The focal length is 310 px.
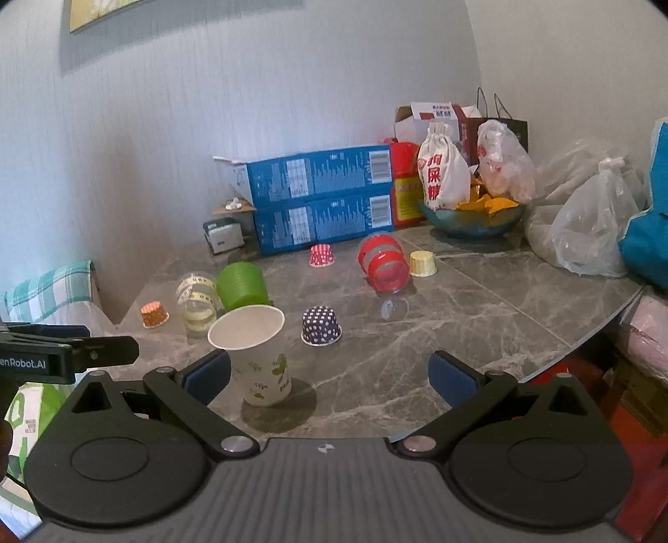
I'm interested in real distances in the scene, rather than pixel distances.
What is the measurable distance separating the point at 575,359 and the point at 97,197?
1123mm

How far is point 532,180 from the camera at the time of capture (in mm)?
489

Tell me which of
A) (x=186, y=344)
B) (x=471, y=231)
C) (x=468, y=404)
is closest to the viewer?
(x=468, y=404)

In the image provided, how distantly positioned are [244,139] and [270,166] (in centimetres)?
28.5

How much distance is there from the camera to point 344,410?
0.850 feet

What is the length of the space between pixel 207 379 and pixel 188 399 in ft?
0.11

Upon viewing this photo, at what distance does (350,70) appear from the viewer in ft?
2.55

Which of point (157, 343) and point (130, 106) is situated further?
point (130, 106)

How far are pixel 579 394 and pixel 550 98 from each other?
3.229 ft

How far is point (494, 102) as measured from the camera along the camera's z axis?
85.6 cm

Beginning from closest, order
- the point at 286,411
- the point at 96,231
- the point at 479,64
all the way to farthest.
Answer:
the point at 286,411 < the point at 96,231 < the point at 479,64

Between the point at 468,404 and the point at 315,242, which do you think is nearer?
the point at 468,404

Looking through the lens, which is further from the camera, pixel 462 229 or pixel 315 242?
pixel 315 242

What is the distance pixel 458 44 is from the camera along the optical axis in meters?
0.81

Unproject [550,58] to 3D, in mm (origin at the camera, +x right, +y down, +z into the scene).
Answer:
(634, -638, 553)

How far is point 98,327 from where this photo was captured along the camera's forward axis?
0.71m

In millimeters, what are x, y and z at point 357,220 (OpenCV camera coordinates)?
(57, -129, 680)

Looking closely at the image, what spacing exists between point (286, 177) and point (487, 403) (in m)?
0.60

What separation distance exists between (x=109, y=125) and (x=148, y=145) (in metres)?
0.15

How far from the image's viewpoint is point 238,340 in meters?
0.28

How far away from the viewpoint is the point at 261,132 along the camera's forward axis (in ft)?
2.59

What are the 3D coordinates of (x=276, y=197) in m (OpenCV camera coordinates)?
(-0.112, -0.168, 0.617)

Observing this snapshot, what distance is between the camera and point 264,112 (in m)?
0.77
